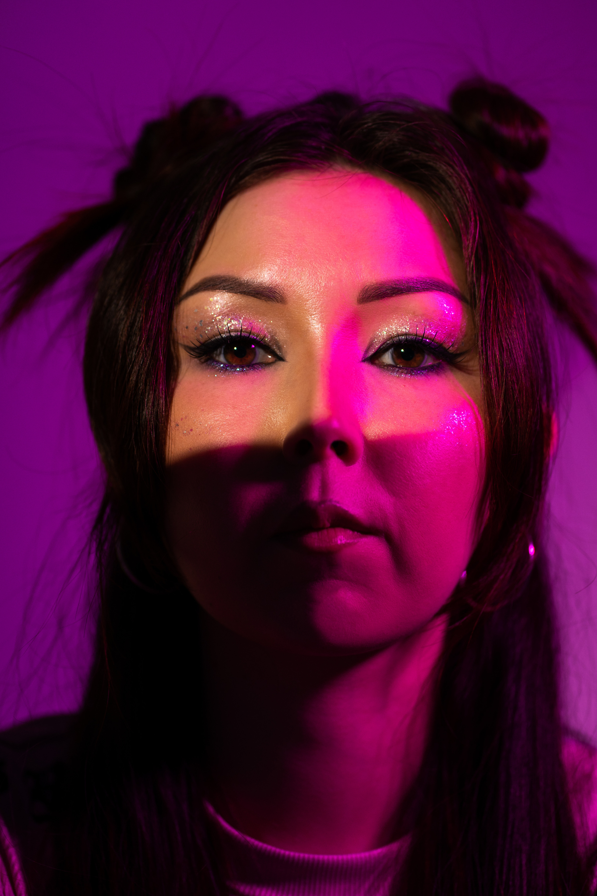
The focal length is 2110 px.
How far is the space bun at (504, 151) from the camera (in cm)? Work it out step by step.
Opposite edges: (457, 86), (528, 200)
True span ≈ 5.5 cm
Span in pixels = √((528 - 457)² + (200 - 86)²) = 134 px
Depth = focal length × true span / span in pixels = 2110 × 5.5 / 134 = 86.6 cm
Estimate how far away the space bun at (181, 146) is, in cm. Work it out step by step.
Opposite edges: (113, 196), (240, 109)
True span ≈ 6.3 cm
Span in pixels = √((240 - 113)² + (196 - 109)²) = 154 px
Depth = focal length × true span / span in pixels = 2110 × 6.3 / 154 = 86.3 cm
